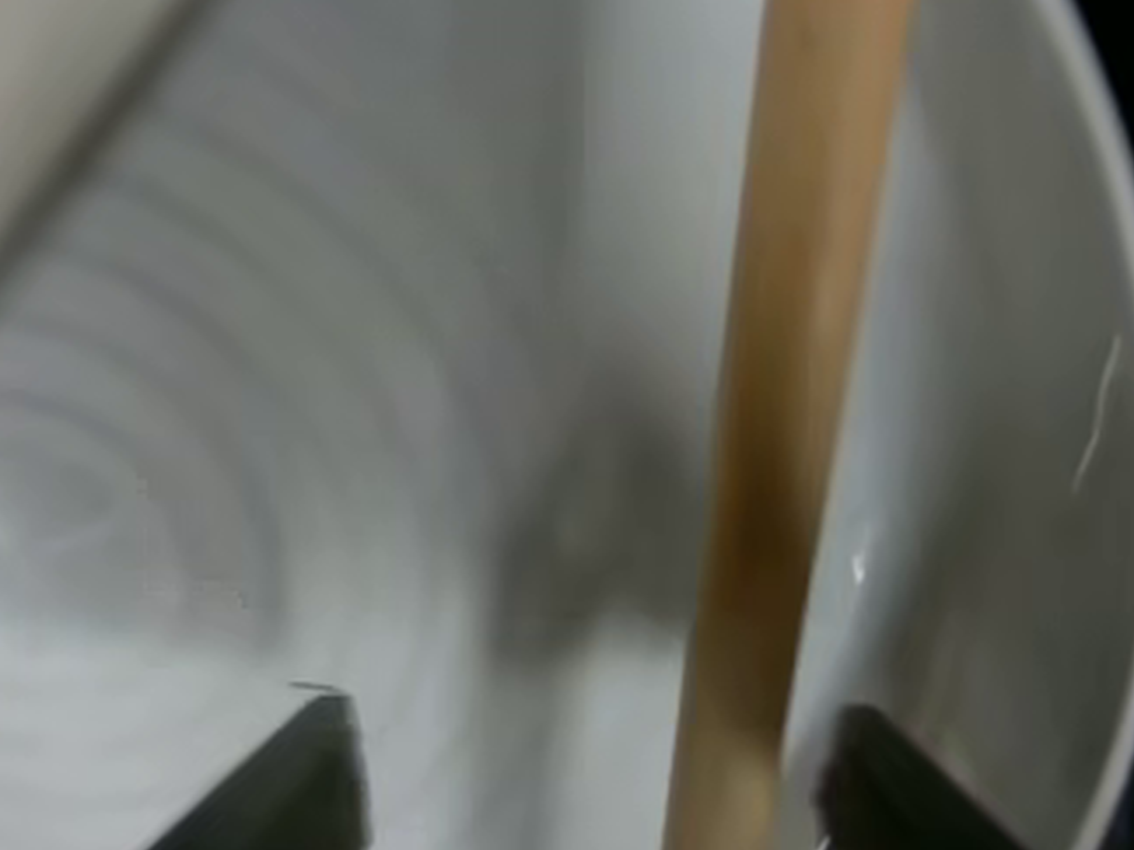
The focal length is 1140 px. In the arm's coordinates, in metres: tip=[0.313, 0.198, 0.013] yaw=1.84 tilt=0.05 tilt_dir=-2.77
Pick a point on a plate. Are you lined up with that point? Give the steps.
Plate: pixel (292, 463)
Going straight down, the gripper lands at: (574, 630)
Offset right in the image ≈ -0.026 m
Offset up in the image ≈ 0.018 m
Image right, in the arm's axes = (cos(yaw), sin(yaw)) = (cos(1.84), sin(1.84)) = (-0.266, 0.964)
Image up, in the arm's axes = (-sin(yaw), cos(yaw)) = (-0.964, -0.266)
Move = offset right · image right + offset up · image up = -0.026 · (-0.266, 0.964) + 0.018 · (-0.964, -0.266) = (-0.010, -0.030) m
Goal = tip + move = (0.313, 0.198) + (-0.010, -0.030) = (0.303, 0.168) m
Length of the move = √((-0.010)² + (-0.030)²) = 0.032 m
Lined up (within 0.02 m)? 0.032 ≥ 0.02, so no
